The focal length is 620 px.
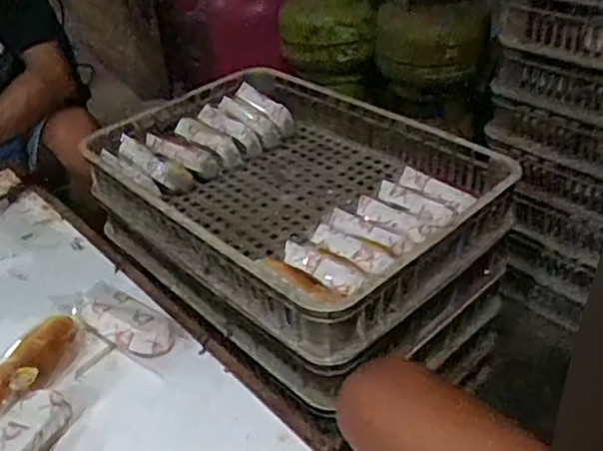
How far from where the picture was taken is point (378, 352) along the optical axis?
0.784 m

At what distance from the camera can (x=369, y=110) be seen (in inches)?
44.71

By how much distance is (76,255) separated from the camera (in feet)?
3.504

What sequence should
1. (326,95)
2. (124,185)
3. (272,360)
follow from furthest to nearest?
(326,95) → (124,185) → (272,360)

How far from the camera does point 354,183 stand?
3.535 ft

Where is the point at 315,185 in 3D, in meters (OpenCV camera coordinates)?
(0.025, -0.071, 1.085)

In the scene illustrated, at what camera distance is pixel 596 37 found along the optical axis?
0.985 metres

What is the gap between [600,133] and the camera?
3.461 ft

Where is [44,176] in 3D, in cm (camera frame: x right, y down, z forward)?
(-56.6, -10.9, 135.8)

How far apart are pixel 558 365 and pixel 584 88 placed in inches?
21.28

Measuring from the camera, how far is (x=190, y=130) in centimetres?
113.8

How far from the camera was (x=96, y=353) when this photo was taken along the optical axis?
0.861 m

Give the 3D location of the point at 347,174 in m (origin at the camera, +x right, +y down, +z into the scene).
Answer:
(0.082, -0.091, 1.095)

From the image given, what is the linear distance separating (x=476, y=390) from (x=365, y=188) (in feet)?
1.410

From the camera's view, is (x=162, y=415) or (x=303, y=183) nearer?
(x=162, y=415)

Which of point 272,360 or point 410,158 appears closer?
point 272,360

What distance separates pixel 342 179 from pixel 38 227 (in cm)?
57.1

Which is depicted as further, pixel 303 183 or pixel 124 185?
pixel 303 183

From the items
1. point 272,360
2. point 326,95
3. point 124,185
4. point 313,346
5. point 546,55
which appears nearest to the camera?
point 313,346

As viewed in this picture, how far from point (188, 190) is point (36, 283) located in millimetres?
296

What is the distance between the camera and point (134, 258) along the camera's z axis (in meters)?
1.067

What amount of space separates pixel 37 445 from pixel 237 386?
244mm

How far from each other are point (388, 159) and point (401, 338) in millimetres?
383
